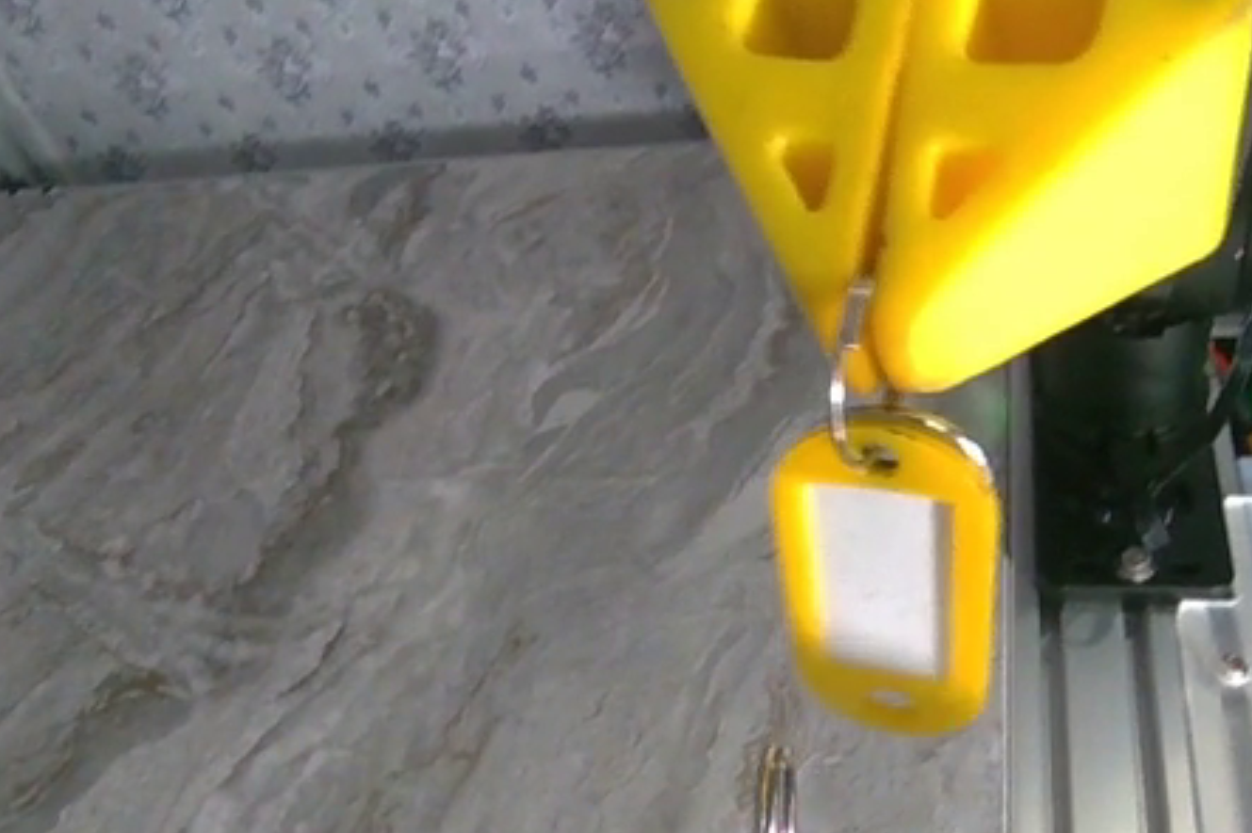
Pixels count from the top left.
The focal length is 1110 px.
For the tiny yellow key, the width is 2.1 cm.
